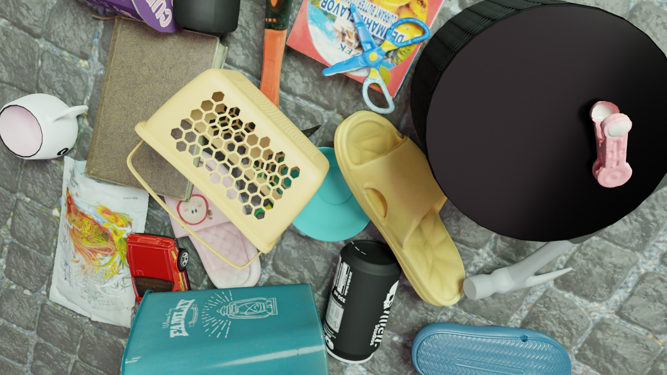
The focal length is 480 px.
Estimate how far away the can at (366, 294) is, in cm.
62.4
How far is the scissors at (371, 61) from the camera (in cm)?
52.7
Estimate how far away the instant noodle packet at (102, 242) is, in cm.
72.0
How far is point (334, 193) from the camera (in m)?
0.585
